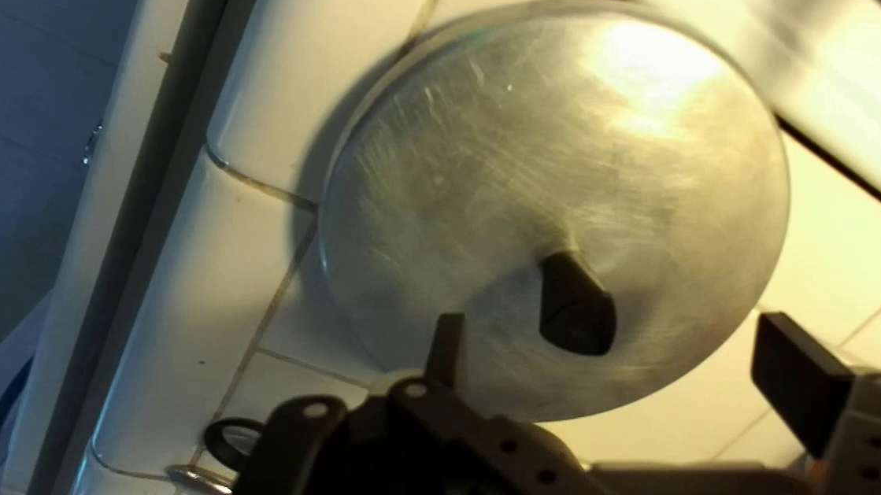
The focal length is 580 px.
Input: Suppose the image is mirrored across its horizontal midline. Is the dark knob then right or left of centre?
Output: right
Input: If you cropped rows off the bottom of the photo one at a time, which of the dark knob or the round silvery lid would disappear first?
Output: the dark knob
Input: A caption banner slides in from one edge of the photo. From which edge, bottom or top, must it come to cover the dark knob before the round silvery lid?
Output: bottom
